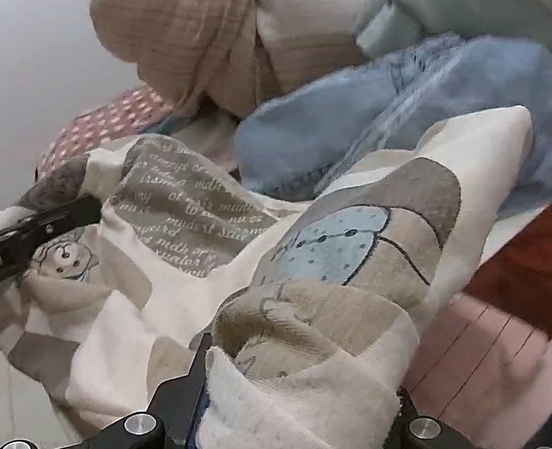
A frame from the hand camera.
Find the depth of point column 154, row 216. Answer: 22.9 cm
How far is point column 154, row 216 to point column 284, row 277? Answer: 14.6 cm
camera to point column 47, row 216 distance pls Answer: 21.0 cm
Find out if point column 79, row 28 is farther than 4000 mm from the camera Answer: no
